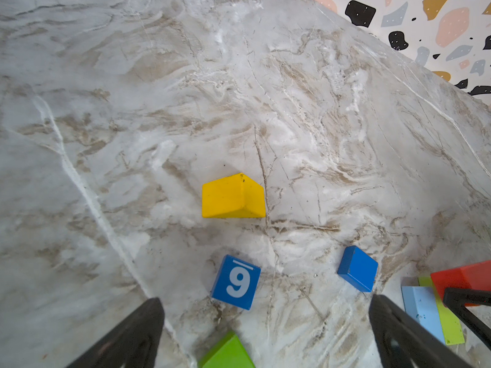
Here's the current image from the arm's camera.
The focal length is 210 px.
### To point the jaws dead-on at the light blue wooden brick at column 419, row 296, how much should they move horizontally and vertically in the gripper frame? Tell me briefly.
Go 158 mm right and 99 mm down.

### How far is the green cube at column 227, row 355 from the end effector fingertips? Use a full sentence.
The distance from the fingertips to the green cube at column 227, row 355 is 75 mm.

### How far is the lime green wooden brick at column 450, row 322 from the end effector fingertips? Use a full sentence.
The distance from the fingertips to the lime green wooden brick at column 450, row 322 is 240 mm.

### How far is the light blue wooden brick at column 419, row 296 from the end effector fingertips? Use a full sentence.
The distance from the fingertips to the light blue wooden brick at column 419, row 296 is 204 mm.

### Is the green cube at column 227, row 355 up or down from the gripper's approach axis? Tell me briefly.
Go down.

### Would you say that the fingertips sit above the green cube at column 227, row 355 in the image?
Yes.

